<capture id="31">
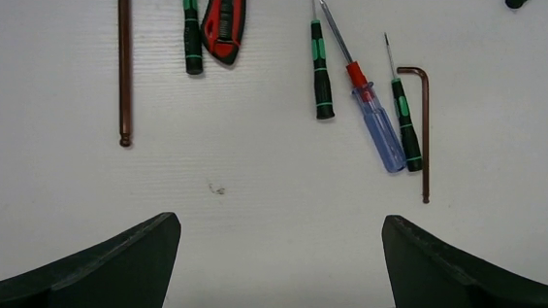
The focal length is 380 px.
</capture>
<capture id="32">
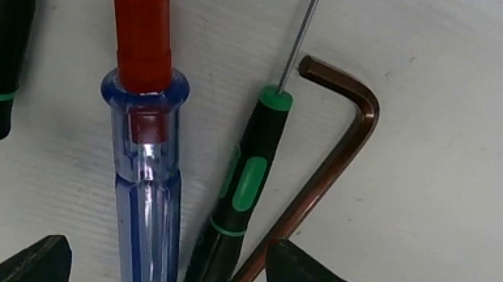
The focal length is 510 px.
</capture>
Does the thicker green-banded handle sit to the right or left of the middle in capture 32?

left

